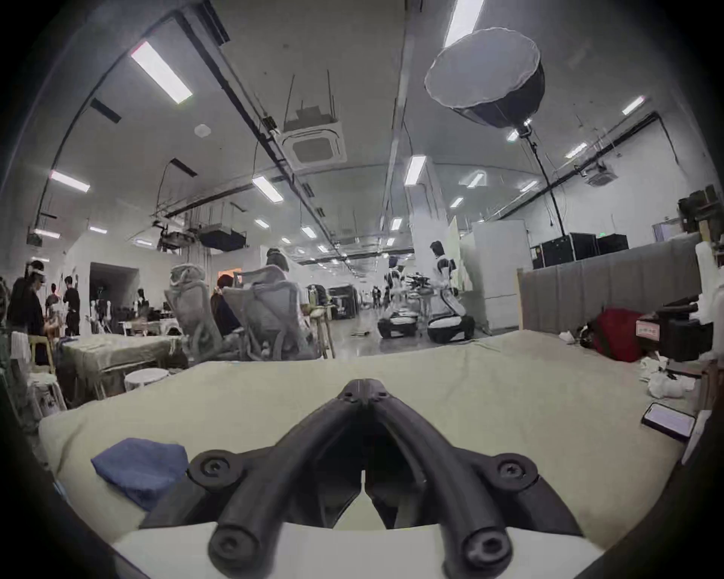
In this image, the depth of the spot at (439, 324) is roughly 2.94 m.
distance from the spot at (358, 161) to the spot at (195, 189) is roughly 5.58 m
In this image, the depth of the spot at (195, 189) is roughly 5.29 m.
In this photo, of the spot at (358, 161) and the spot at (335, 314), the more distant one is the spot at (335, 314).
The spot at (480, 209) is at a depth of 6.96 m.
